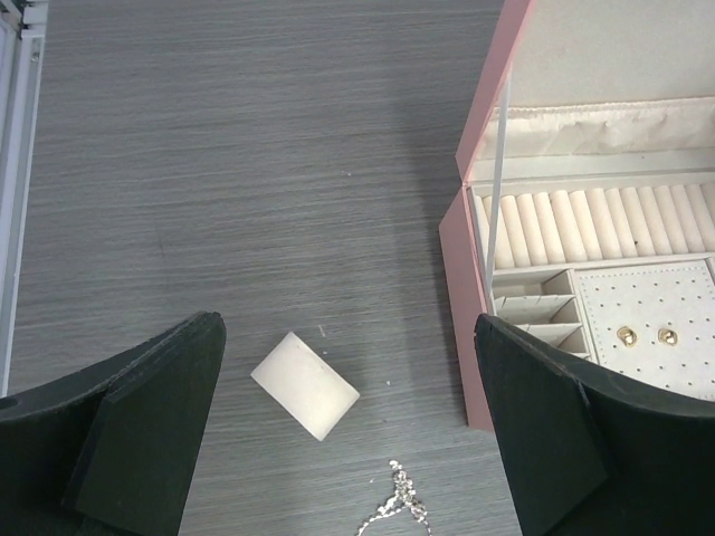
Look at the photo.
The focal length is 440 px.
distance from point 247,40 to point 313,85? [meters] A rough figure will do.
0.09
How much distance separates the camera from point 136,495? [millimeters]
91
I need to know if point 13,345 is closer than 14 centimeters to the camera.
No.
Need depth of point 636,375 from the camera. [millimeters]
280
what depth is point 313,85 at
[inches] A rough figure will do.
17
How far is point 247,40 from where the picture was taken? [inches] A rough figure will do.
17
